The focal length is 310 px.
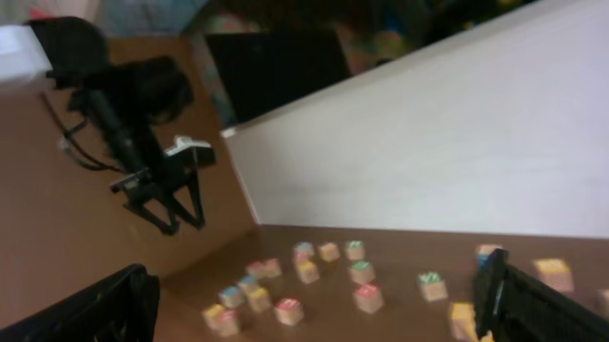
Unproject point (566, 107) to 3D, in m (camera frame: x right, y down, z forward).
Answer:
(0.408, -0.096, 0.471)

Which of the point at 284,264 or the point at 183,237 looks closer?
the point at 284,264

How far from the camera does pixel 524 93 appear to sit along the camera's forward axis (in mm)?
501

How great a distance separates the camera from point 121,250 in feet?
2.981

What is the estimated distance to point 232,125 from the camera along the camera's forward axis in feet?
3.869

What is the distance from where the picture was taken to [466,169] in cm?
60.2

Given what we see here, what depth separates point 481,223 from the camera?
617 millimetres

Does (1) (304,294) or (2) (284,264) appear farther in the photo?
(2) (284,264)

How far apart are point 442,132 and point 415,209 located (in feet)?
0.633

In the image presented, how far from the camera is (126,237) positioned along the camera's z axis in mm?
920

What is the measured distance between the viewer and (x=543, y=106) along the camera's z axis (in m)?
0.489

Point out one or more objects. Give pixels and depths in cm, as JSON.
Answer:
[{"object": "pale wall", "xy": [457, 142], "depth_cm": 59.9}]

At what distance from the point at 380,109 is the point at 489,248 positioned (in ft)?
1.149

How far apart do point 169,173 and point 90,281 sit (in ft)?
2.333

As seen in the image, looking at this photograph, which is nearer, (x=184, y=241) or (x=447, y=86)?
(x=447, y=86)

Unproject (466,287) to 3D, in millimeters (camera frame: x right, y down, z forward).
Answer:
(257, 184, 478)

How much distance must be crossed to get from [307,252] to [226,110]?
26.69 inches

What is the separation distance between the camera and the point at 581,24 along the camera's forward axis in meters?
0.432
